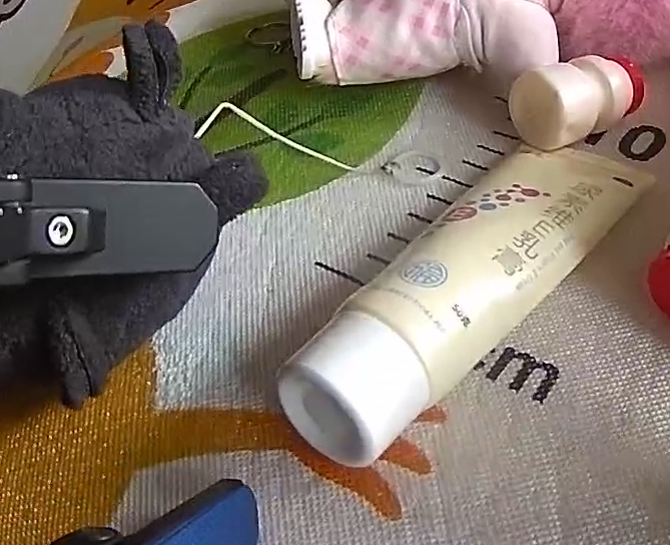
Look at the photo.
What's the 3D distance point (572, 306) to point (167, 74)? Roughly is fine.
Estimated: 12 centimeters.
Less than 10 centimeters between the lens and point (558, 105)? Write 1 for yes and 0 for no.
0
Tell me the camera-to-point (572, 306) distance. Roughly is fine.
Approximately 19 centimeters.
